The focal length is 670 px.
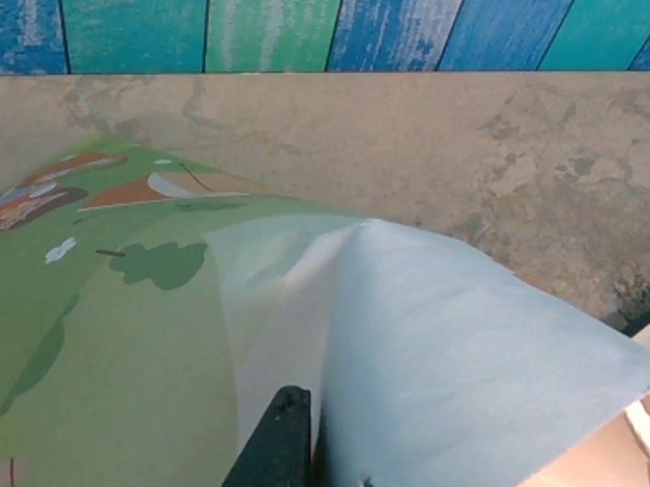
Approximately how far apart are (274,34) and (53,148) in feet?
0.573

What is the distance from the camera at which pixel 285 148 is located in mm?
441

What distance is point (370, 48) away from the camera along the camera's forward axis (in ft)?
1.650

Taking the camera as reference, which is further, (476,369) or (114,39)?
(114,39)

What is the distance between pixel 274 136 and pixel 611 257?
240mm

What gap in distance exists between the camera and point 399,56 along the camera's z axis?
1.698 feet

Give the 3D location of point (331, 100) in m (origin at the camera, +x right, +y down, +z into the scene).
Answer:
(0.005, -0.103, 0.474)

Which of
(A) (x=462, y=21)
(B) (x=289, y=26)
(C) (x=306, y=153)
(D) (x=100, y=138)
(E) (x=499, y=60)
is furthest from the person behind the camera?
(E) (x=499, y=60)

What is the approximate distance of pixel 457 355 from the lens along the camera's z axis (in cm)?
8.5

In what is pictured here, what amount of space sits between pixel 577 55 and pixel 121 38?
37.5 centimetres

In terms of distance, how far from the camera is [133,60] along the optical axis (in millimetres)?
464

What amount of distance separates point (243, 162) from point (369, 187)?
0.084 metres

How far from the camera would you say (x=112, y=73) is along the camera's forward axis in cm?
47.0

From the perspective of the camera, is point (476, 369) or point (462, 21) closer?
point (476, 369)

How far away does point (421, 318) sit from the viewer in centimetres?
9.3

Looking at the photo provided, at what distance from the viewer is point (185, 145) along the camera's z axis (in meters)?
0.426

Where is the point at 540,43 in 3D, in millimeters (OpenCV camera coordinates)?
(178, -166, 537)

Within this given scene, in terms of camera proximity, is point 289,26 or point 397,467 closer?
point 397,467

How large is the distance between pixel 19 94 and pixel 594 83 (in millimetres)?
443

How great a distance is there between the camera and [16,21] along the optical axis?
1.376 ft

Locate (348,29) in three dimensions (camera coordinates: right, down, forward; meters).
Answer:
(0.018, -0.160, 0.484)

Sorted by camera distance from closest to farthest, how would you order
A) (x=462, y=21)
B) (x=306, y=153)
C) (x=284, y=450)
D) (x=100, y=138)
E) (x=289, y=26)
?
(x=284, y=450), (x=100, y=138), (x=306, y=153), (x=289, y=26), (x=462, y=21)

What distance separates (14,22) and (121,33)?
0.068 m
